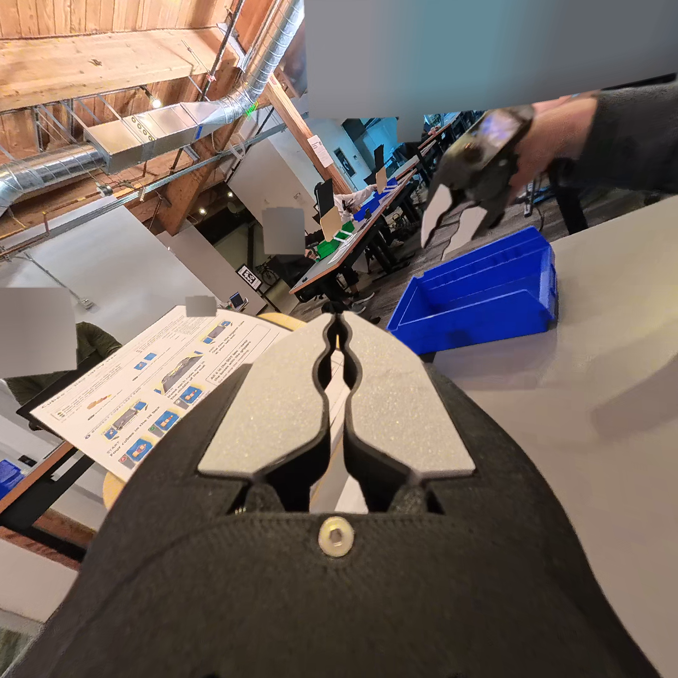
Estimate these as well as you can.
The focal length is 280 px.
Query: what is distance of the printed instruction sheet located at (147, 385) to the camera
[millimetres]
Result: 419 millimetres
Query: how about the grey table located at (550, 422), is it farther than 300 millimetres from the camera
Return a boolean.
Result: True
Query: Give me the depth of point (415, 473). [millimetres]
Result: 62 millimetres
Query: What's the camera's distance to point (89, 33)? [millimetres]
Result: 2531 millimetres
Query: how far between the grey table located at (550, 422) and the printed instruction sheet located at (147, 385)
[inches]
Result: 22.2 inches
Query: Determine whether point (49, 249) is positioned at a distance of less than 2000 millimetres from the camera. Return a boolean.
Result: False
